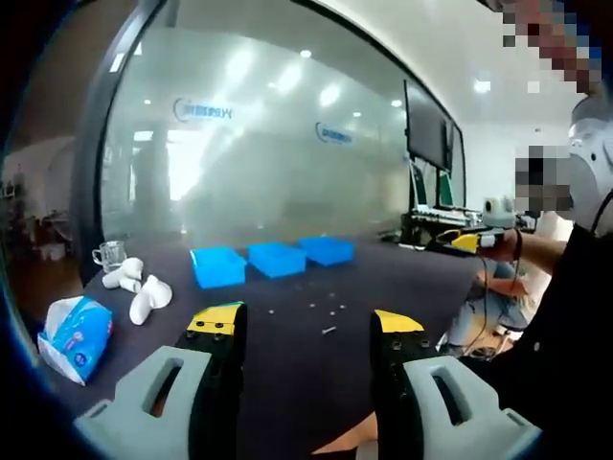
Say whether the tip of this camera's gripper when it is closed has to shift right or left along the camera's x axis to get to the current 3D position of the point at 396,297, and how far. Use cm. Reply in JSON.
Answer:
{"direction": "right", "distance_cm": 17.6}

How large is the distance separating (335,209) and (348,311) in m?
0.738

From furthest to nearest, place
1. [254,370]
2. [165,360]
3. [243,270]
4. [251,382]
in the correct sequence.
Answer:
[243,270], [254,370], [251,382], [165,360]

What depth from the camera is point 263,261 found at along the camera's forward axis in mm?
486

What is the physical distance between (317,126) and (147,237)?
0.871 m

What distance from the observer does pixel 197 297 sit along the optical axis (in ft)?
1.118

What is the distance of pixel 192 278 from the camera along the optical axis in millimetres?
430

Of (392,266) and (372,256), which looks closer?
(392,266)

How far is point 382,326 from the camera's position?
85mm

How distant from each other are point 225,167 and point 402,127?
1.351 m

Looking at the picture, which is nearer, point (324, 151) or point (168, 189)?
point (168, 189)

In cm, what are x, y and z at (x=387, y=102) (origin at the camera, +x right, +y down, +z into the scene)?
(55.2, -88.8, 122.8)

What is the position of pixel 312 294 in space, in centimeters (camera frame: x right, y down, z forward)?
(0.1, 14.6, 40.0)

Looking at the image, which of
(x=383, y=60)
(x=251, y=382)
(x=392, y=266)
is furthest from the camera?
(x=383, y=60)

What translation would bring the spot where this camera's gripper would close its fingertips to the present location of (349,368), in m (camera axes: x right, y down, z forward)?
(0.047, 0.122, 0.070)

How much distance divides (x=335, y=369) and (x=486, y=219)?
405mm

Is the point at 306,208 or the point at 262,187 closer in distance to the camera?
the point at 262,187

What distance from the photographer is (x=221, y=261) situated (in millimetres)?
524

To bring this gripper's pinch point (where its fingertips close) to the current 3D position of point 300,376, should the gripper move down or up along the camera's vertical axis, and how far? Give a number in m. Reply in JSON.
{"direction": "down", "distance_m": 0.122}

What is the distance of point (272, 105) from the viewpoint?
75.5 centimetres

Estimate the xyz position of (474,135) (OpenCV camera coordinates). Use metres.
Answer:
(2.979, -1.607, 2.573)

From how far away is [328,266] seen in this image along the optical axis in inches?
22.80

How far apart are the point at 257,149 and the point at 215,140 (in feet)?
0.576

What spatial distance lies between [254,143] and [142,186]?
0.463 meters

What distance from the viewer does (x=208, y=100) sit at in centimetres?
59.5

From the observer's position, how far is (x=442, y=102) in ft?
6.451

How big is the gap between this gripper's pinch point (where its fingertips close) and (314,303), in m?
0.258
